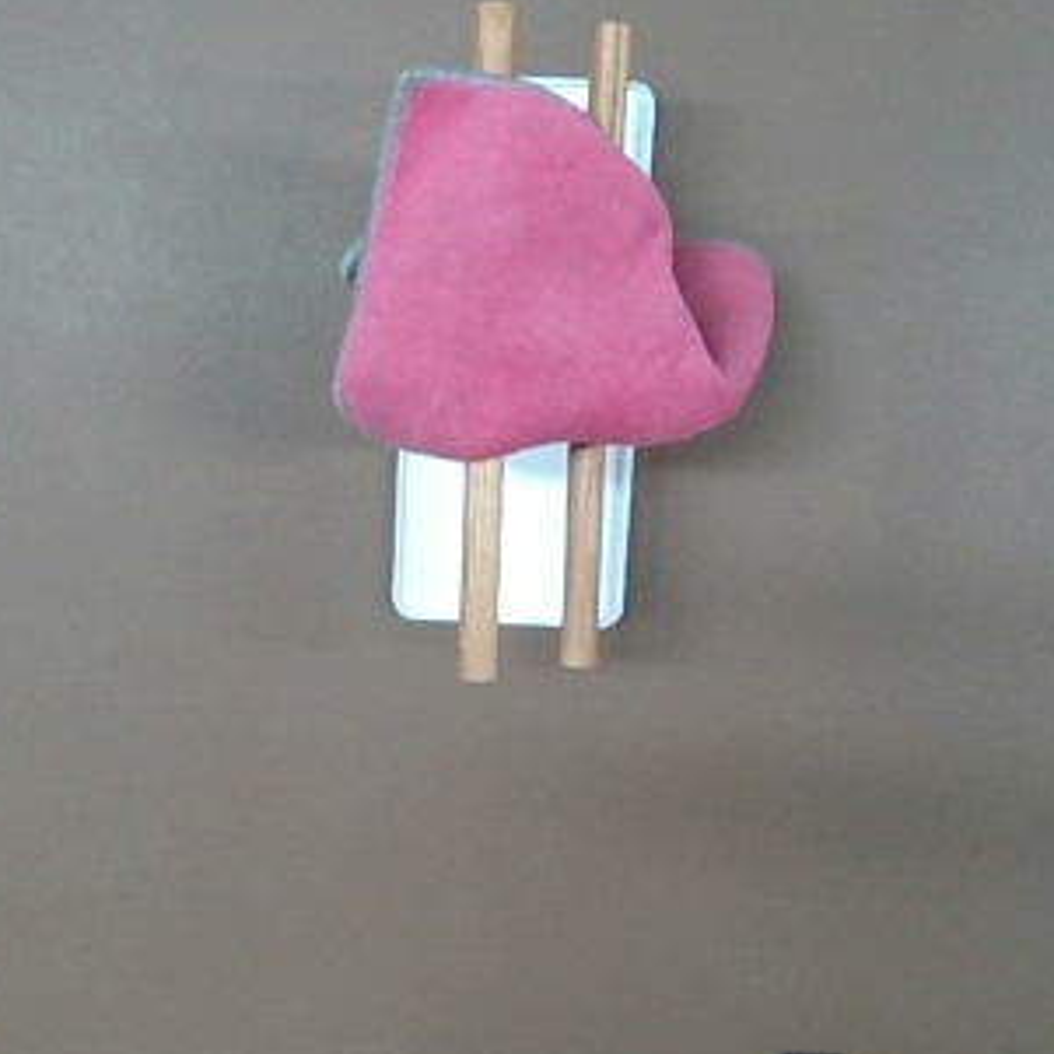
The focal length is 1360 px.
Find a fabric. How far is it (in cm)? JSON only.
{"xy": [530, 302], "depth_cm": 47.6}
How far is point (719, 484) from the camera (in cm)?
62.2
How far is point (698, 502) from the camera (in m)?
0.623
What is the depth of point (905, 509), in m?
0.622
